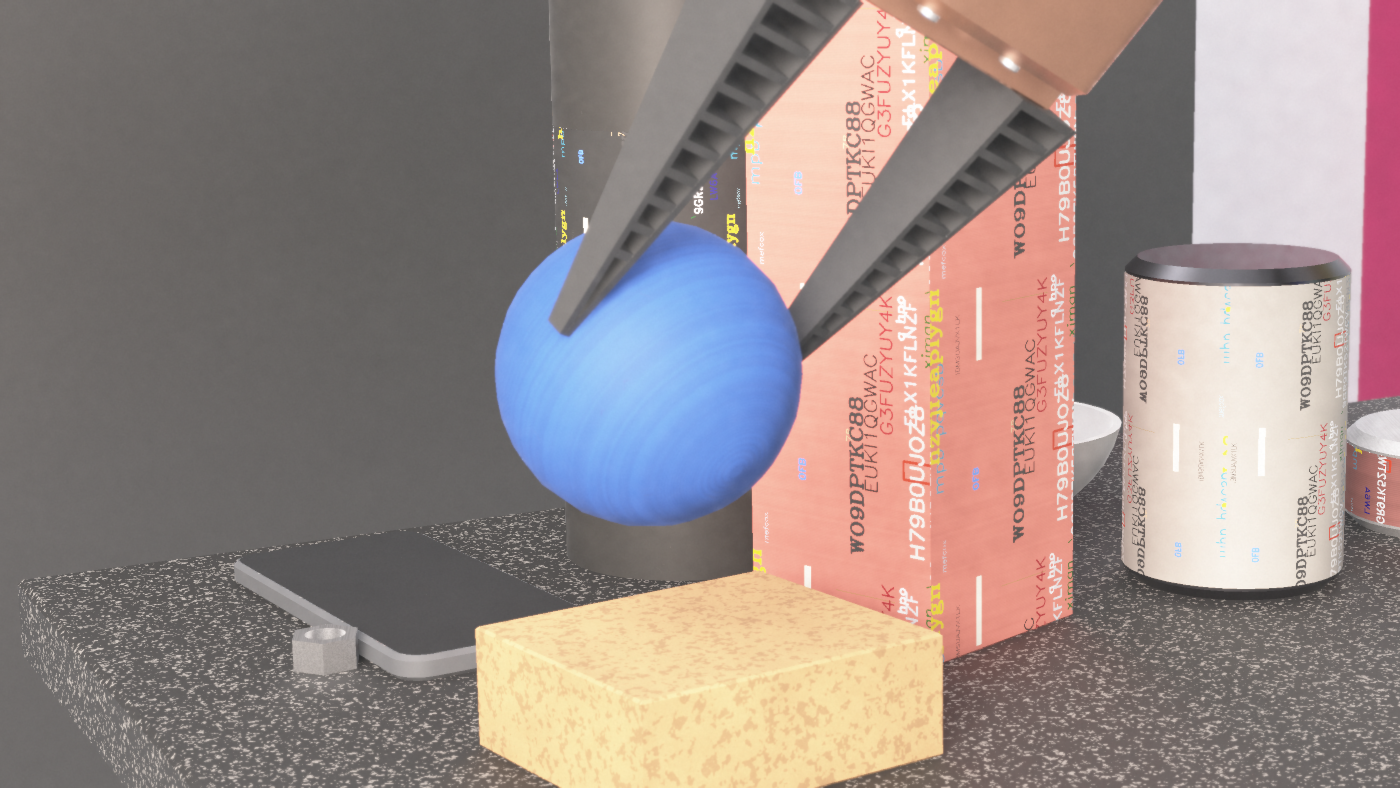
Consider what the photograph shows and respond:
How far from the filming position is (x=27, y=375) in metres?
1.04

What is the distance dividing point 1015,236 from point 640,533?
0.594 ft

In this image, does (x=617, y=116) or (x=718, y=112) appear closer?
(x=718, y=112)

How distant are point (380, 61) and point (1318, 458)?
48.4cm

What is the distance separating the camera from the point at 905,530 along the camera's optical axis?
2.403 feet

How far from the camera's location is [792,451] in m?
0.76

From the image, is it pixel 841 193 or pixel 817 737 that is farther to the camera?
pixel 841 193

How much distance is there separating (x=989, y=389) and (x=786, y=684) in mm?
154

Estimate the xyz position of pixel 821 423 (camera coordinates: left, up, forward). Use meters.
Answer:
(-0.038, -0.009, 0.749)

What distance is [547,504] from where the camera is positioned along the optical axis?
1160 millimetres

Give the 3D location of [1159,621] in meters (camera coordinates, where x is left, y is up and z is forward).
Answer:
(-0.147, -0.073, 0.778)

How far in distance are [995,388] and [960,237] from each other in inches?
2.02

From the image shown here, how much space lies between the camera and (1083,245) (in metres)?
1.27

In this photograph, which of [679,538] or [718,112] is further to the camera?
[679,538]

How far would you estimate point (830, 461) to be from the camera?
29.50 inches

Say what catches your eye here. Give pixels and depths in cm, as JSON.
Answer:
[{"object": "box", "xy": [711, 689], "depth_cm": 60.9}, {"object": "ball", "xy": [653, 382], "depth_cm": 49.5}]

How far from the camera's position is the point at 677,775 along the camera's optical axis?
607 mm

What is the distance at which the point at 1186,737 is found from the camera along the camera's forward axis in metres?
0.67
